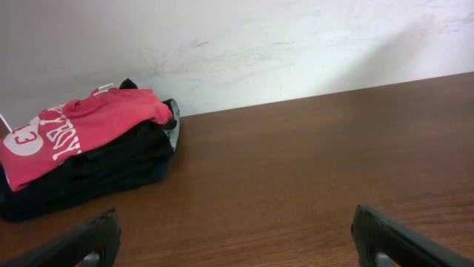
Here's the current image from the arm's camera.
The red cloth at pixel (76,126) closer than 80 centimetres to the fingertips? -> yes
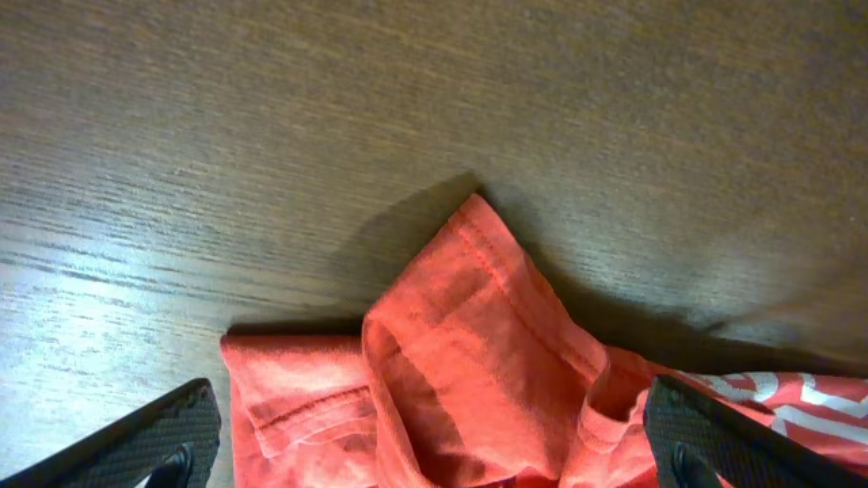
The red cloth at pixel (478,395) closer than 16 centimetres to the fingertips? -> yes
